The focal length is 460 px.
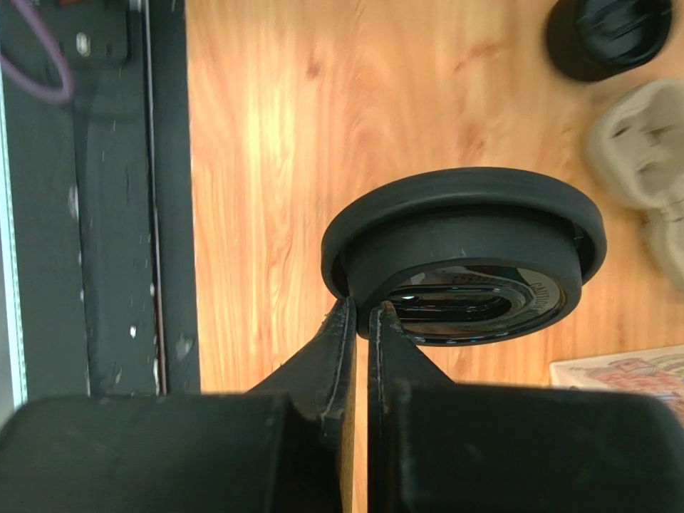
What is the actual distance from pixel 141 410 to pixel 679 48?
604 millimetres

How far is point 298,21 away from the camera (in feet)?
1.407

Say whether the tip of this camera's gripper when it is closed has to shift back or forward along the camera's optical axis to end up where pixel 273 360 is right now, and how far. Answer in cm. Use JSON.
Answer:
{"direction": "forward", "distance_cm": 30.7}

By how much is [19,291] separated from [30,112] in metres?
0.160

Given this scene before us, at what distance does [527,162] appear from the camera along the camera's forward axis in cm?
45.7

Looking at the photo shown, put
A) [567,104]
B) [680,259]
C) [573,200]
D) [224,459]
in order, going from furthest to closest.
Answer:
[567,104]
[680,259]
[573,200]
[224,459]

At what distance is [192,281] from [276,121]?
17.3cm

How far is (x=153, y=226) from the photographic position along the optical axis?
43.9cm

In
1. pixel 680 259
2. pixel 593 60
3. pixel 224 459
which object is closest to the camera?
pixel 224 459

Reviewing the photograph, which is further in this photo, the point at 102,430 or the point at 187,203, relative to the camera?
the point at 187,203

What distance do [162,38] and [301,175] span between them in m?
0.176

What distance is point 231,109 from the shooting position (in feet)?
1.417

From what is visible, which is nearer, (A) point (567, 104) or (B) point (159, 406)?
(B) point (159, 406)

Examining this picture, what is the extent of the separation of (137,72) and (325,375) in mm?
427

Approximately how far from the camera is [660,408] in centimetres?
3.3

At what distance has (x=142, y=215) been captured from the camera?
1.422 ft

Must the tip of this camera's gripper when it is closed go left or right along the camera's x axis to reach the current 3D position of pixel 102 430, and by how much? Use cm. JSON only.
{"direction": "left", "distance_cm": 2.3}

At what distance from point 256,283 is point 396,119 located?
209 millimetres

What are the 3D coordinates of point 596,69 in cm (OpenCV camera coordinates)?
(22.5, -16.6, 39.4)

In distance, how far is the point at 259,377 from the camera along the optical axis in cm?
45.7

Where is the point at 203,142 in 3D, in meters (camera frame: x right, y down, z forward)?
(-0.129, -0.106, 0.433)

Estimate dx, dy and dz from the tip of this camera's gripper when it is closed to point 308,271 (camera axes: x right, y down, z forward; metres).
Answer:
(-0.038, -0.002, 0.302)

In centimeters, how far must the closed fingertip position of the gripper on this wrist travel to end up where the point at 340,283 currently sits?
1.0

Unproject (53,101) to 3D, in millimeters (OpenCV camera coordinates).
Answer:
(-255, -137, 414)

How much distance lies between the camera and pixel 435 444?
0.104 feet

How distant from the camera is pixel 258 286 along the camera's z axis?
0.449 metres

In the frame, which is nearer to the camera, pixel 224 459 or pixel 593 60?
pixel 224 459
